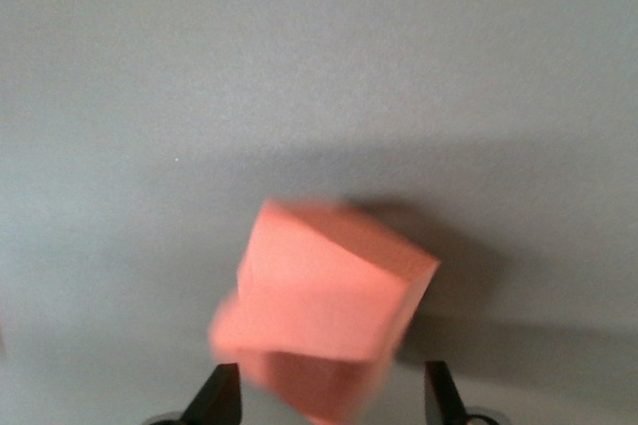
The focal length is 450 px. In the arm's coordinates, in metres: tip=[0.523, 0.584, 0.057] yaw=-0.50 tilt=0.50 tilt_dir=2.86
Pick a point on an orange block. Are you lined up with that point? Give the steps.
Orange block: pixel (314, 321)
Going straight down, the gripper lands at: (332, 380)
Error right in the picture ~ 0.001 m
Error up in the picture ~ 0.029 m
Picture right, in the arm's axes = (cos(yaw), sin(yaw)) = (cos(-0.50), sin(-0.50)) = (0.878, -0.479)
Picture up, in the arm's axes = (-sin(yaw), cos(yaw)) = (0.479, 0.878)
Move = error right * picture right + error up * picture up = 0.001 * (0.878, -0.479) + 0.029 * (0.479, 0.878) = (0.015, 0.025) m
Target = tip + move = (0.523, 0.584) + (0.015, 0.025) = (0.538, 0.609) m
Distance to move = sqrt(0.015**2 + 0.025**2) = 0.029 m
Lined up (within 0.02 m)? 0.029 >= 0.02, so no
